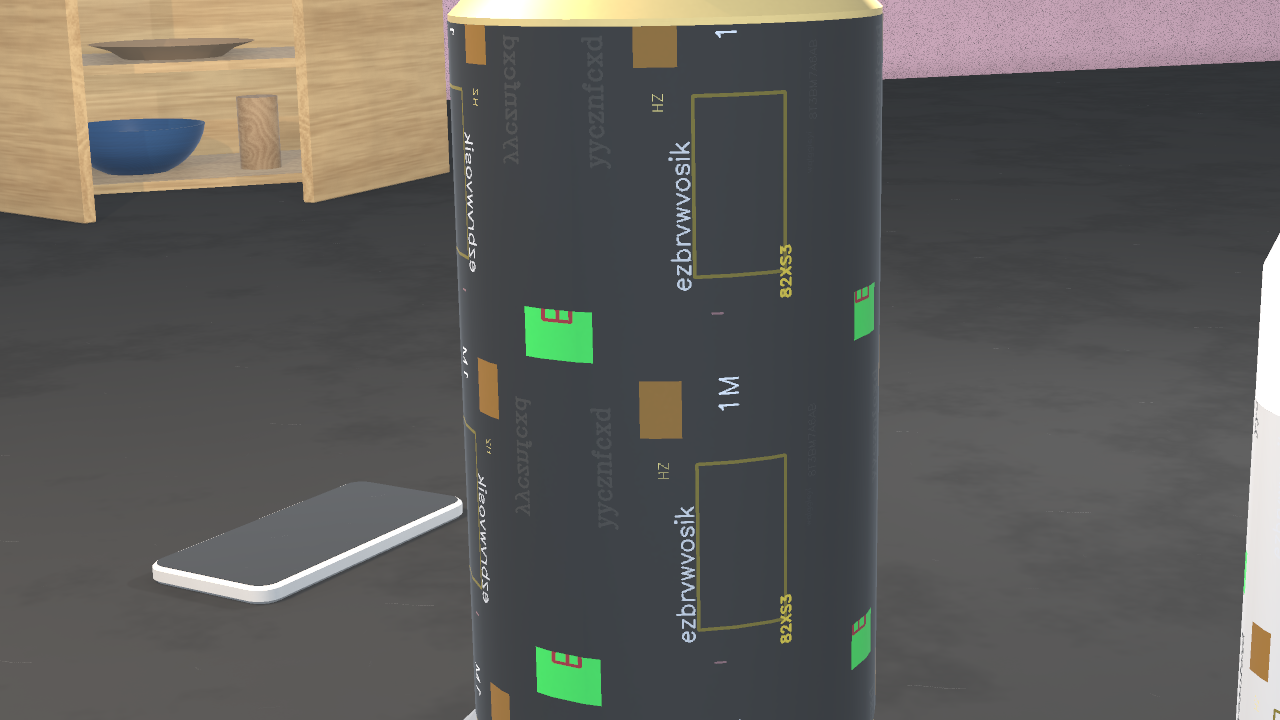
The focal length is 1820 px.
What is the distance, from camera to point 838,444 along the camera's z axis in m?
0.270

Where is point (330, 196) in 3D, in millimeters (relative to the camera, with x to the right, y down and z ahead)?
(-343, -181, 2018)

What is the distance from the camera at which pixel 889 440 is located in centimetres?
101.6

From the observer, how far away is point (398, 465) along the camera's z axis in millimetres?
985

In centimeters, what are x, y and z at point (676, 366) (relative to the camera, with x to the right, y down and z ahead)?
(0.5, 0.1, 25.7)

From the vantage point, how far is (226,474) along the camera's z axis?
3.195ft

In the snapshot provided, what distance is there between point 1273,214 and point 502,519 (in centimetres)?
166.5

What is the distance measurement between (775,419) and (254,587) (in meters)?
0.555

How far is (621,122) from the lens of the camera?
0.819ft

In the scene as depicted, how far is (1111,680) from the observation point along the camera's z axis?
0.684 meters

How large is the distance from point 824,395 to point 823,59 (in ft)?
0.159

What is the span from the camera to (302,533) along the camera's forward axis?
847 millimetres

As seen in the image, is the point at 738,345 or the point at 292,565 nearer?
the point at 738,345

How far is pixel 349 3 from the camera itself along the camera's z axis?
202.1cm

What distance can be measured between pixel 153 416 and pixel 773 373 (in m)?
0.895

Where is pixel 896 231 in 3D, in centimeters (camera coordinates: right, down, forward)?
(24.5, -12.3, 173.8)

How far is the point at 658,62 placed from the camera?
0.247m

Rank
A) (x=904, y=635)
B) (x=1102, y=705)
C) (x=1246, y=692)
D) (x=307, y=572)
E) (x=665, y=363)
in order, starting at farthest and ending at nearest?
(x=307, y=572), (x=904, y=635), (x=1102, y=705), (x=1246, y=692), (x=665, y=363)

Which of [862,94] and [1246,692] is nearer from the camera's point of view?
[862,94]

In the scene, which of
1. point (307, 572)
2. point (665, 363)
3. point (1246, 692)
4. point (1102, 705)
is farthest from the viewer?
point (307, 572)

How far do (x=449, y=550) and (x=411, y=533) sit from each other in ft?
0.081

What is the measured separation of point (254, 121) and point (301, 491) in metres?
1.354
